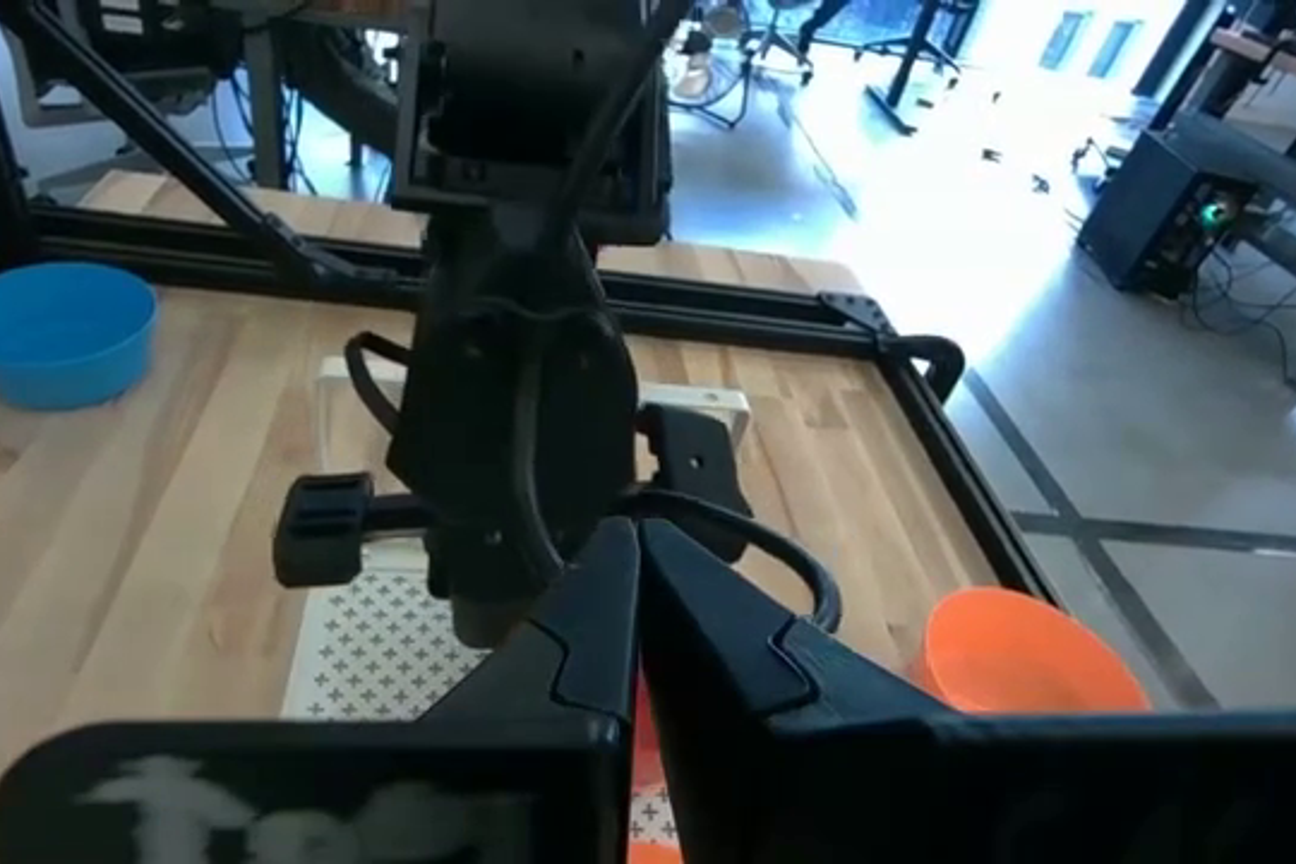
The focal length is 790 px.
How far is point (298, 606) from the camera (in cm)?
41.9
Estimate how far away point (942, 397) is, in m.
0.700
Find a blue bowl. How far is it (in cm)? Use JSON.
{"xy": [51, 322], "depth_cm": 53.4}
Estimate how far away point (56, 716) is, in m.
0.354
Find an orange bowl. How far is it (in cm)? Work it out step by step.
Position in the image: (1011, 658)
Edge pixels: (922, 650), (1112, 650)
Apparent size = 1112 - 922 = 190 px
Actual size: about 10.7 cm
Depth = focal length * actual size / apparent size = 790 * 10.7 / 190 = 44.5 cm
